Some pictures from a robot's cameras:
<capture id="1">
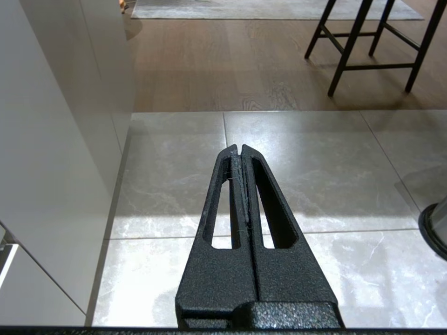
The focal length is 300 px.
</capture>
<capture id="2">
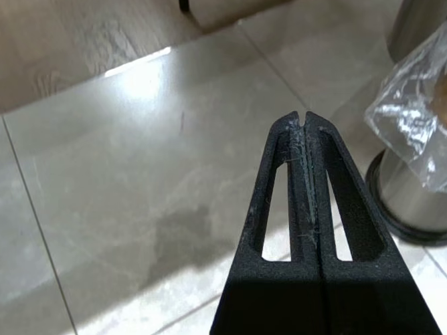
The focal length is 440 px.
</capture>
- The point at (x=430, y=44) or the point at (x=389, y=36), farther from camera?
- the point at (x=389, y=36)
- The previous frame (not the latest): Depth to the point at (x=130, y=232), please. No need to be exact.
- approx. 0.9 m
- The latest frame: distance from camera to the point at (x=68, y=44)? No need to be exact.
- approx. 1.2 m
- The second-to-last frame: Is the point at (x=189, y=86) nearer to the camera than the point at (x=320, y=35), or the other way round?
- the point at (x=189, y=86)
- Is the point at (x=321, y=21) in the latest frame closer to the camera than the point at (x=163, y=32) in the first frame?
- yep
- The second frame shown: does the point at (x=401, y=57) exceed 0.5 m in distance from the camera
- yep
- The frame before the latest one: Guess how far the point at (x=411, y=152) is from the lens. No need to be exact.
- approx. 1.2 m
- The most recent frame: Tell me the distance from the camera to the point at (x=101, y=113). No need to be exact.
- approx. 1.1 m
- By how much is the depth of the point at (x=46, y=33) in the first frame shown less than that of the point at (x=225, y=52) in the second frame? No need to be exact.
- 0.7 m
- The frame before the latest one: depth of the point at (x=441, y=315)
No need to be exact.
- approx. 0.8 m
